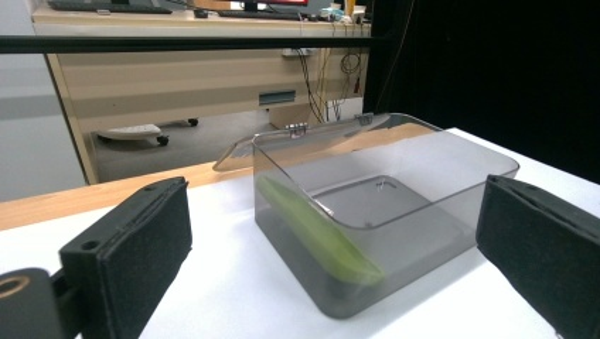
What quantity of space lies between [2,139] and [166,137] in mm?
835

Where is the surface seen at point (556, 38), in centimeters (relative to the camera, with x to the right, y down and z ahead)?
(83.5, -42.7, 99.3)

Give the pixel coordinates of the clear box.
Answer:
[385,212]

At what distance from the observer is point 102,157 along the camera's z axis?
5.593ft

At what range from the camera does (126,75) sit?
119.8 cm

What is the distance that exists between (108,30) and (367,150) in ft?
3.620

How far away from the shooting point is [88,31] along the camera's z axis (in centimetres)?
104.8

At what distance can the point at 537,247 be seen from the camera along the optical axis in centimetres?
7.2

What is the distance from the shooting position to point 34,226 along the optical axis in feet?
1.051

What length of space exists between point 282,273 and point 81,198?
0.297 meters

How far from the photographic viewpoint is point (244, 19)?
4.547ft

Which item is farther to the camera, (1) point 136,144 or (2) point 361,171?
(1) point 136,144

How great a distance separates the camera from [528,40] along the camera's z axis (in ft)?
3.487

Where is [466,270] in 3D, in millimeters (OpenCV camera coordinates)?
(167, 102, 308)

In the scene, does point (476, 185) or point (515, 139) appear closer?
point (476, 185)

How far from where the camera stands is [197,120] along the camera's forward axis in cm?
215.4

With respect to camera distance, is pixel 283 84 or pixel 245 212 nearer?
pixel 245 212

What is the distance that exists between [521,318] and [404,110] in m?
1.444
